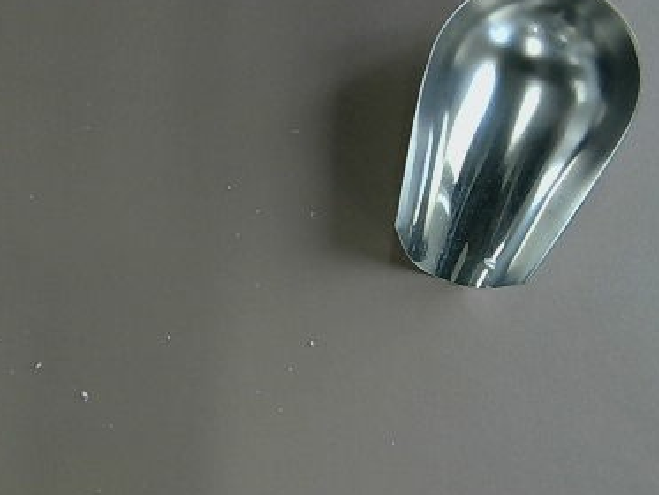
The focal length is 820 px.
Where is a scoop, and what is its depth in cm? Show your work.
Location: (532, 73)
Edge pixels: (454, 12), (636, 58)
Apparent size = sqrt((636 - 454)^2 + (58 - 12)^2) = 188 px
Actual size ≈ 8.6 cm
Distance = focal length * actual size / apparent size = 820 * 8.6 / 188 = 37.5 cm
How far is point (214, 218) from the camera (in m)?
0.41
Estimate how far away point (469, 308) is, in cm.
40.6
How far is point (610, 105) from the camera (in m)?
0.39
